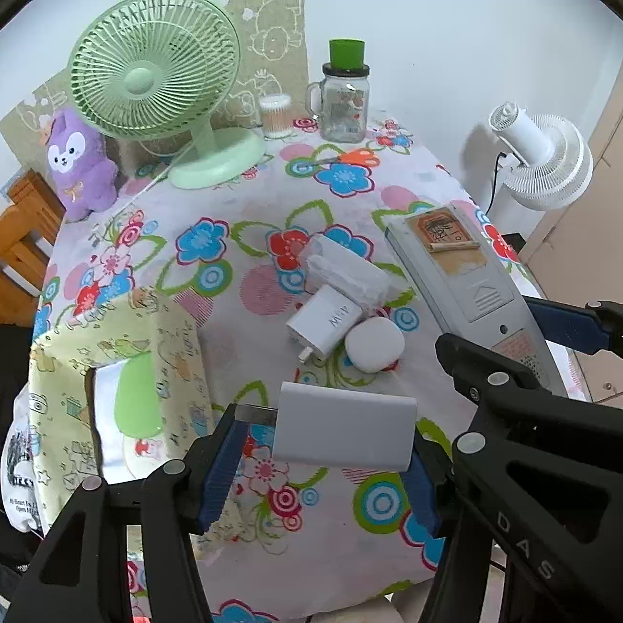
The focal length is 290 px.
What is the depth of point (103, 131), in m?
0.24
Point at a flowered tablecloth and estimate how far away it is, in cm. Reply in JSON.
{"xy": [236, 221], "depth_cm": 35.4}
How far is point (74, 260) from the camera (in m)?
0.35
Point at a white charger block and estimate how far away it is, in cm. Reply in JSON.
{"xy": [344, 434], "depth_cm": 8.7}
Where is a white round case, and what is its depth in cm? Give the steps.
Pixel: (375, 343)
Edges: (360, 322), (390, 367)
Size in the image = √((390 - 360)² + (367 - 322)²) = 54 px
Actual size ≈ 5.0 cm
Distance = focal length × actual size / size in the image = 290 × 5.0 / 54 = 26.9 cm
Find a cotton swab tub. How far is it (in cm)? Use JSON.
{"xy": [275, 115], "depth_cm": 39.7}
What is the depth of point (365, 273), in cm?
25.4
